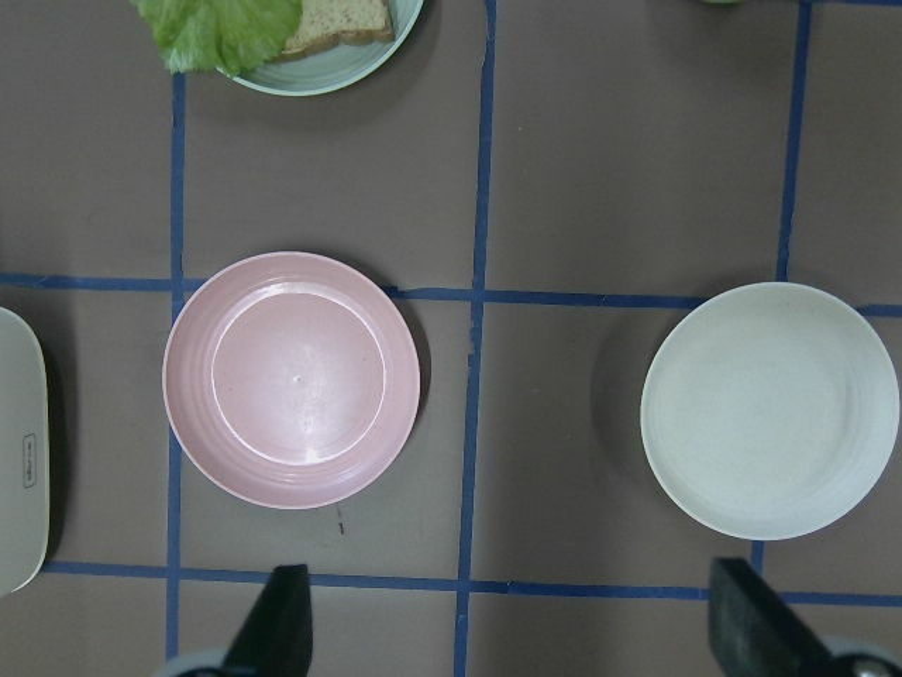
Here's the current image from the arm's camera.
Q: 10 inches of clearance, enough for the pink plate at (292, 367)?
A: yes
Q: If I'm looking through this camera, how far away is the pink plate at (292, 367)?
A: around 0.529 metres
